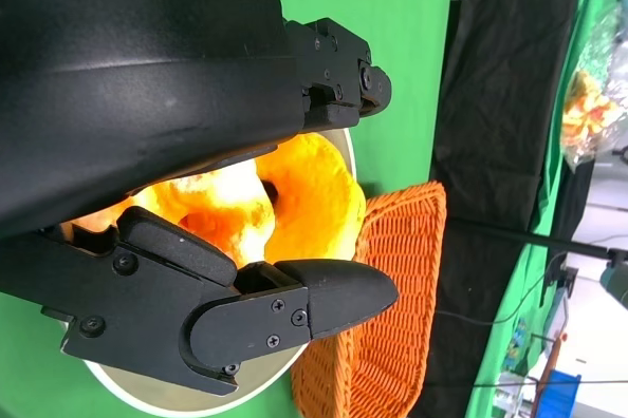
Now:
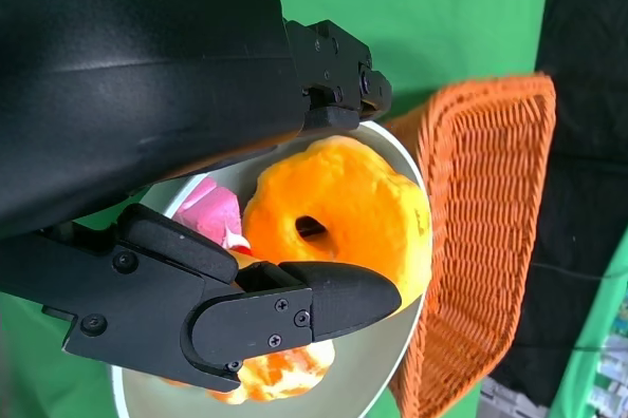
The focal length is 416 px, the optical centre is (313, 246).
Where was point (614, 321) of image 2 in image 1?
[504, 360]
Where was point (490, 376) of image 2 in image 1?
[405, 414]
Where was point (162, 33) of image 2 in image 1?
on the gripper
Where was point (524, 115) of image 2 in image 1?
[423, 209]
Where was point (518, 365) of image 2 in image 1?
[429, 403]
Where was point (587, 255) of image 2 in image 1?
[480, 304]
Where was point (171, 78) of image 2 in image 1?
on the gripper
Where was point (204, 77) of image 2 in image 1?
on the gripper
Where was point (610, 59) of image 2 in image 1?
[489, 145]
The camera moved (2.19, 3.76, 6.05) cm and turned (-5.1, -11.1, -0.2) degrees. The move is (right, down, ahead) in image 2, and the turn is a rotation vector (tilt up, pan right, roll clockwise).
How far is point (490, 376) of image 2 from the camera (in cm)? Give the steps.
Same point in image 1: (405, 414)
Lens distortion: small
Corrected for the turn = (405, 414) rotated by (5.1, 11.1, 0.2) degrees = (489, 382)
Shift in y = 382 - 376 = 6 px, too small to triangulate
Estimated depth ≈ 111.5 cm
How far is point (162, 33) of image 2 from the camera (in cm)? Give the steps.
Same point in image 1: it moves with the camera, so can't triangulate
Estimated depth ≈ 6.5 cm
